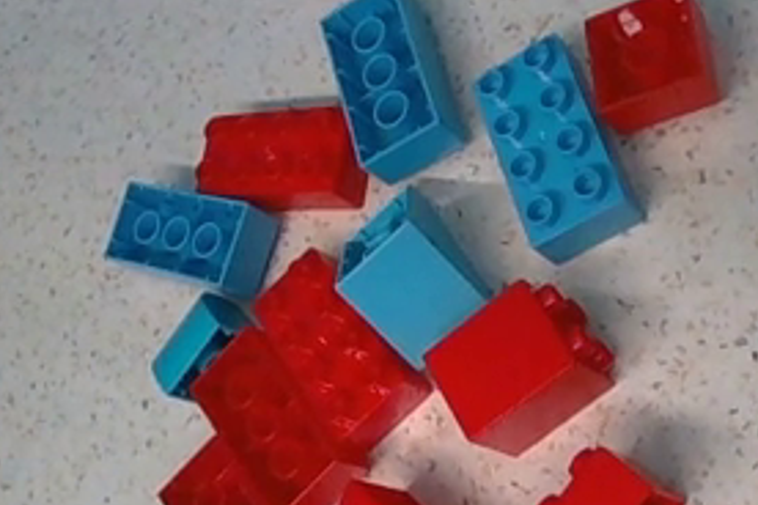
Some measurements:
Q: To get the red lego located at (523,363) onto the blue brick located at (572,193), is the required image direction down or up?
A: Up
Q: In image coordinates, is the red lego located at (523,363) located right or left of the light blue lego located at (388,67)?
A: Right
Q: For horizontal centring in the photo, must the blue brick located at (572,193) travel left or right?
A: Left
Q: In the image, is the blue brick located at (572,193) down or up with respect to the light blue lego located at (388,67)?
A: Down
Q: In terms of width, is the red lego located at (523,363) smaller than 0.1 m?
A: Yes
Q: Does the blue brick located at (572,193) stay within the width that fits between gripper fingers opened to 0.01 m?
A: No
